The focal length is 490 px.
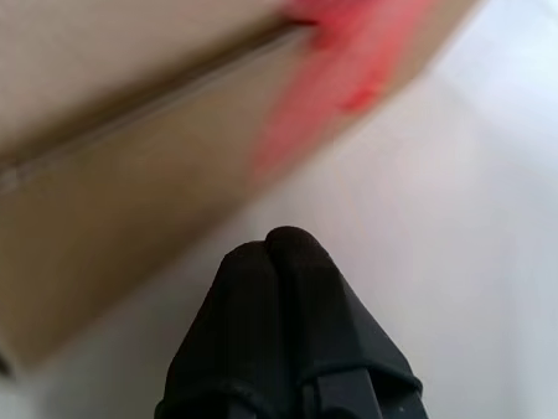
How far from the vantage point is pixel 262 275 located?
2.79 inches

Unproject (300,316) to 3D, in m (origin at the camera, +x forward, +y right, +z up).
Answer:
(0.067, 0.003, -0.015)

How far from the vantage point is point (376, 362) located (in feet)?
0.205

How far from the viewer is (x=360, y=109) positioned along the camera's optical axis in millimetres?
125

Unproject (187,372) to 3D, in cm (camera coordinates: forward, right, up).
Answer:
(6.1, -1.2, -2.1)

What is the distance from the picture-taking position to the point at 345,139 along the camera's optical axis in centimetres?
12.7

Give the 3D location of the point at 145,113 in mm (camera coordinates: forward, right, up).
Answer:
(54, -15, 11)

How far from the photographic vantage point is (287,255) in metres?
0.076

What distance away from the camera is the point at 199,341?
0.064m

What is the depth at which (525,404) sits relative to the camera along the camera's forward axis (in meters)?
0.107

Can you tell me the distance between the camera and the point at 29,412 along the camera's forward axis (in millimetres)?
68

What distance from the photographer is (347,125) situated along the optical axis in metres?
0.125
